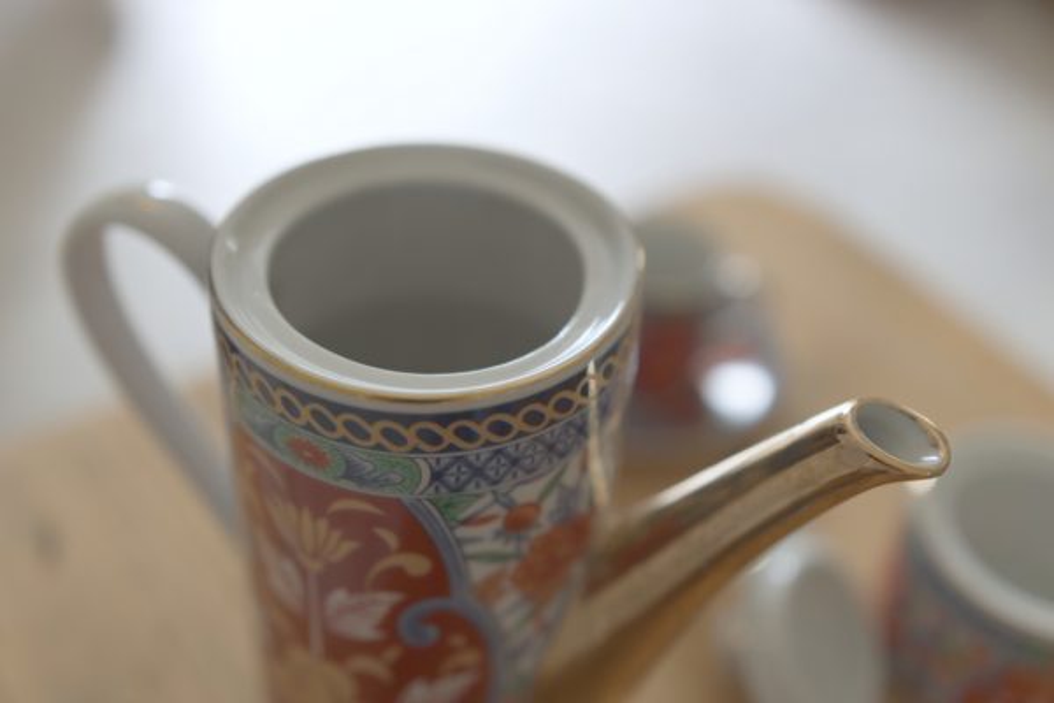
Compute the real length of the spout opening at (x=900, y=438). Around 2.0 cm, longest side.
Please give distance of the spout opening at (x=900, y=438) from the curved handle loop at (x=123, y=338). Looks like 17.2 cm.
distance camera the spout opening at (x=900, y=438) The camera is 35.6 cm from the spout opening at (x=900, y=438).
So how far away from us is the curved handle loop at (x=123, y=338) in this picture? About 43.1 cm.
